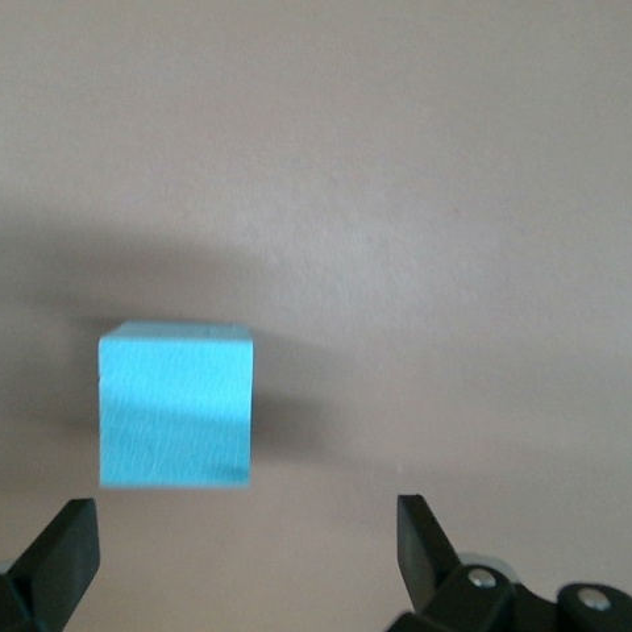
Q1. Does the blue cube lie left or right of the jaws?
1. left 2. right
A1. 1.

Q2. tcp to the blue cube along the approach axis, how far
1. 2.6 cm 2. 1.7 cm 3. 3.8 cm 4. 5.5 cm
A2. 3.

